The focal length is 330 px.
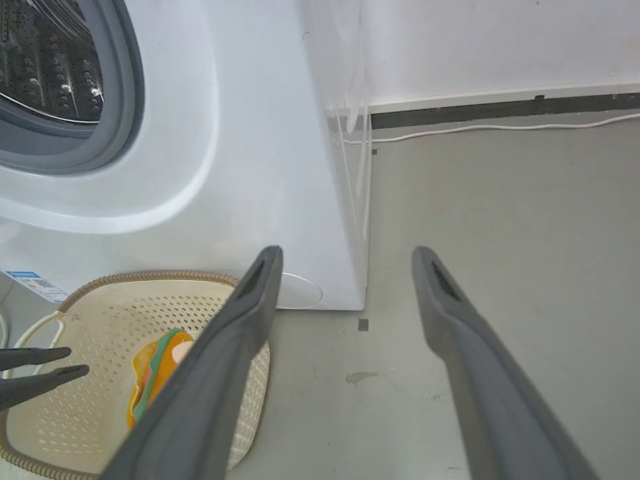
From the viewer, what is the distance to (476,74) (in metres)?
0.699

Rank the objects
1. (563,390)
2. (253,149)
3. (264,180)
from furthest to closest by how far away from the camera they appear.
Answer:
(563,390)
(264,180)
(253,149)

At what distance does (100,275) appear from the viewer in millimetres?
520

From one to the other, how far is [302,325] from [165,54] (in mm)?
421

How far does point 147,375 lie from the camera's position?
1.453 ft

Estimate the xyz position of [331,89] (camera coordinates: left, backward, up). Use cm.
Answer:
(-1.0, -27.3, 12.8)

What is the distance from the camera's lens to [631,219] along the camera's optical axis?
1.745 feet

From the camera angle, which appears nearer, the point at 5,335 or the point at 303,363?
the point at 303,363

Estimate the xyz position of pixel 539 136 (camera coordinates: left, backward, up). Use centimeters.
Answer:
(-49.6, -69.9, 23.5)

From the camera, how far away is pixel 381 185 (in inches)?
28.24

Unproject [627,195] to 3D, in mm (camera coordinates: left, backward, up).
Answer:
(-575, -561, 84)

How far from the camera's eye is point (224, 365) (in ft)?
0.230

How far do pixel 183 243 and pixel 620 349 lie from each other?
0.609m

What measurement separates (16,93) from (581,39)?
3.157ft

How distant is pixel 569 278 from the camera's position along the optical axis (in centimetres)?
49.8

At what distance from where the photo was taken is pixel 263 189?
1.053 ft

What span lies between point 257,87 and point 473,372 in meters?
0.236

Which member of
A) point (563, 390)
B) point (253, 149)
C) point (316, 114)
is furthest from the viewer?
point (563, 390)

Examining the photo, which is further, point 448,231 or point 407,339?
point 448,231

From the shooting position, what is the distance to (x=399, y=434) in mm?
421

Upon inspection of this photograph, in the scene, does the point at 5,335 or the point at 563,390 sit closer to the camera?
the point at 563,390

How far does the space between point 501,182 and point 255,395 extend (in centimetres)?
60.0

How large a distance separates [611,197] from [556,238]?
0.154 meters
